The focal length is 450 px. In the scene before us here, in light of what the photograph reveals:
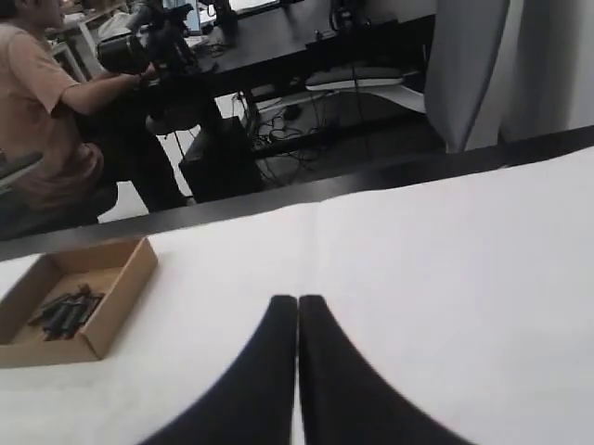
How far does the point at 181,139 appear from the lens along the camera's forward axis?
200.3 cm

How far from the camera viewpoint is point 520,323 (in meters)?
0.358

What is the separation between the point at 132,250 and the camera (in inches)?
22.33

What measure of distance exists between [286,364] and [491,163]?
1.737ft

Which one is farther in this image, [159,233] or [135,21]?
[135,21]

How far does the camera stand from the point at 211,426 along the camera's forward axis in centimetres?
6.4

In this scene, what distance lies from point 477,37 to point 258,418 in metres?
0.786

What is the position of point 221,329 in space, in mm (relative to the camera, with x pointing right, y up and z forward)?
(-74, -124, 443)

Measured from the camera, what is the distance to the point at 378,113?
2.290m

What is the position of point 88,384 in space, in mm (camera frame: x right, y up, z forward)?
(-196, -171, 432)

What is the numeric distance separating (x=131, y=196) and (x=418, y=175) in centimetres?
201.0

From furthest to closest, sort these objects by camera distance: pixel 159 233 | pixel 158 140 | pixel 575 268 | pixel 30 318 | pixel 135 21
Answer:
pixel 158 140
pixel 135 21
pixel 159 233
pixel 30 318
pixel 575 268

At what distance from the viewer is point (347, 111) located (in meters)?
2.435

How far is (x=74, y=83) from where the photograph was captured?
1.352 metres

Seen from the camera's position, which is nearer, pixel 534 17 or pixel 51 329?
pixel 51 329

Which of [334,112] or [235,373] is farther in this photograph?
[334,112]

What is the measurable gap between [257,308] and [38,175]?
4.383 ft

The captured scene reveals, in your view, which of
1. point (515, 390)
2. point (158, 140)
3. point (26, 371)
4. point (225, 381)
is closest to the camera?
point (225, 381)

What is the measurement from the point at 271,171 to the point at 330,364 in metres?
2.199

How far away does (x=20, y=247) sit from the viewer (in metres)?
0.719

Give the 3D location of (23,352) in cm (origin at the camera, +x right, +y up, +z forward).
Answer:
(-27.2, -15.0, 45.6)

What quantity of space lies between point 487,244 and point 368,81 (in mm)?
831

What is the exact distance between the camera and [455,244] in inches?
17.77
